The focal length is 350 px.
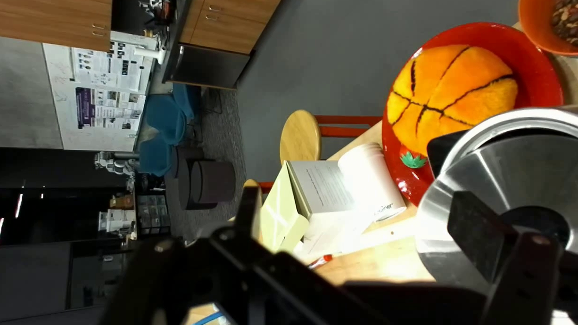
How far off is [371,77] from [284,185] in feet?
5.65

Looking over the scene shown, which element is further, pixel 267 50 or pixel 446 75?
pixel 267 50

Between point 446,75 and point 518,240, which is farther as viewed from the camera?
point 446,75

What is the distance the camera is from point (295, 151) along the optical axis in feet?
5.17

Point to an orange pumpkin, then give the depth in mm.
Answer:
(452, 93), 380 mm

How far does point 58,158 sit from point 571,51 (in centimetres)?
778.9

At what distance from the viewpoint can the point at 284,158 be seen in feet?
5.61

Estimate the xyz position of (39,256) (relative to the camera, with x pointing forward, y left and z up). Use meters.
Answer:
(6.269, 4.476, -1.702)

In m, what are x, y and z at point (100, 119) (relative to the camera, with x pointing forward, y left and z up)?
(5.592, 3.028, 0.693)

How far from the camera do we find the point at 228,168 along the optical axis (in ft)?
14.26

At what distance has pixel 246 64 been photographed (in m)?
4.16

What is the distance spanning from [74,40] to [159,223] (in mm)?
4733

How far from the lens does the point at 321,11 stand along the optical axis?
2736 millimetres

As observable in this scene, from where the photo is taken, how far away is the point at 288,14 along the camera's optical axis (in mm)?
3273

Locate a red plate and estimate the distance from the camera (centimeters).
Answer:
(544, 83), 36.7 centimeters

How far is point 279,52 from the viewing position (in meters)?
3.39

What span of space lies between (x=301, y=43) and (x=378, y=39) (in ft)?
3.34

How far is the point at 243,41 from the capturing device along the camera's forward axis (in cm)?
376.9

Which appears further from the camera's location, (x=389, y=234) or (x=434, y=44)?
(x=389, y=234)
